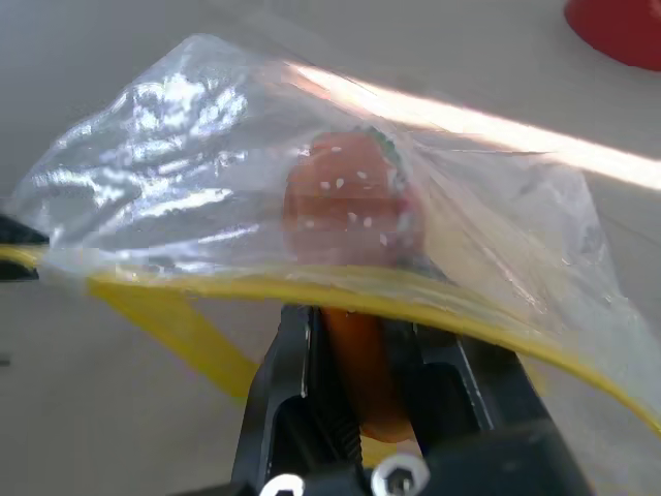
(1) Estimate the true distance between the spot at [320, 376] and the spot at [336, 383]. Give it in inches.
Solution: 0.2 in
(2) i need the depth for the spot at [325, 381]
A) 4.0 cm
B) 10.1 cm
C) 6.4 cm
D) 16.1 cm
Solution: C
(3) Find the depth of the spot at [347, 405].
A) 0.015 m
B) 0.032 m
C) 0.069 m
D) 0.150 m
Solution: C
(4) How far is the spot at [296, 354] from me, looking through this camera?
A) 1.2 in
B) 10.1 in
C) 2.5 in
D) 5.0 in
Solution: C
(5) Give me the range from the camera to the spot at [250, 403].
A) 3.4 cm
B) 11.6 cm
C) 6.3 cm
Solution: C
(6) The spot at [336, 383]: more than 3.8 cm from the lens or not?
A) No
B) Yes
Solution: B
